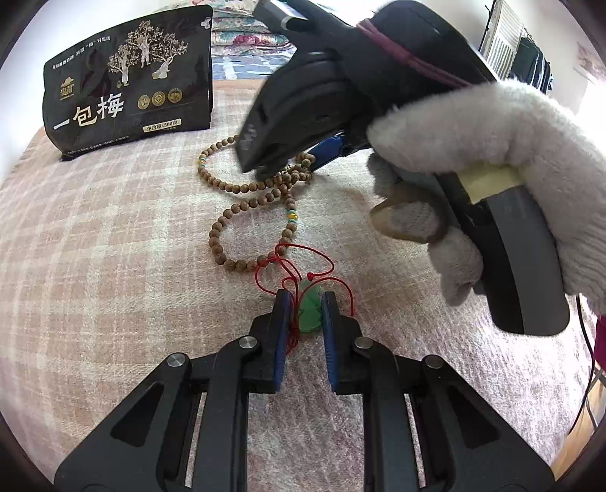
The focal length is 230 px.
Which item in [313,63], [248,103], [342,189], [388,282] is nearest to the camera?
[313,63]

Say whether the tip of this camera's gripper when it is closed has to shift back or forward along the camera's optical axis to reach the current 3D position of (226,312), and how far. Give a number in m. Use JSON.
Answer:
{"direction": "back", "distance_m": 0.020}

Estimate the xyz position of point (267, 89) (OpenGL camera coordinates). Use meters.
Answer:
(-0.014, 0.056, -0.074)

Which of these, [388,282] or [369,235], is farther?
[369,235]

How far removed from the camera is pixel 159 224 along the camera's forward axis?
5.38 inches

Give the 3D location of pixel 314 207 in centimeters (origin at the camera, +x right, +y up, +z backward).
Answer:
(0.8, 2.3, -16.9)

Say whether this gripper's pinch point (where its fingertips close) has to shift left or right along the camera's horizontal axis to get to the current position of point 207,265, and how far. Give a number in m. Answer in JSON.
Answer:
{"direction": "left", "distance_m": 0.055}

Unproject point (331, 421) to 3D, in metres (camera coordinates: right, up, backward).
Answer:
(0.013, -0.085, -0.083)

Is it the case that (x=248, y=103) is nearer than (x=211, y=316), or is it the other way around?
(x=211, y=316)

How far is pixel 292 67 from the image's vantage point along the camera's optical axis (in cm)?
6.3

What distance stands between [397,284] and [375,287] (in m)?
0.02

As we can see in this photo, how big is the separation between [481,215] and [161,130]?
28.9cm

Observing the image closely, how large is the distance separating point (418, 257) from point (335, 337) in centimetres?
10.4

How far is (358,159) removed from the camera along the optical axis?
0.741ft

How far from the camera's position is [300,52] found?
69mm

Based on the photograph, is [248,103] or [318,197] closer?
[318,197]

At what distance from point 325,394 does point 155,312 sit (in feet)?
0.31

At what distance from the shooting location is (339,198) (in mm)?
180

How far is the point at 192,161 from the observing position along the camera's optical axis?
185mm

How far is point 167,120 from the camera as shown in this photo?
0.661 ft

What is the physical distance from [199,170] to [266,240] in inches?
3.58

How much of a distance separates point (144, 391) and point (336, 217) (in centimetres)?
15.2

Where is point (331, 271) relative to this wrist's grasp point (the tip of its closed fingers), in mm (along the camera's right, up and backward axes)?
(17, 15, -5)

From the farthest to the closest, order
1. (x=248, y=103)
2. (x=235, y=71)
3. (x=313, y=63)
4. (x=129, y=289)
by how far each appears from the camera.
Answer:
(x=235, y=71), (x=248, y=103), (x=129, y=289), (x=313, y=63)

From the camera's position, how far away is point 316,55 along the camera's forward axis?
6.1 cm

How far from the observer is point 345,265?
0.461 ft

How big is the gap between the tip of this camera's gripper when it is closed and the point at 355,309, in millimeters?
30
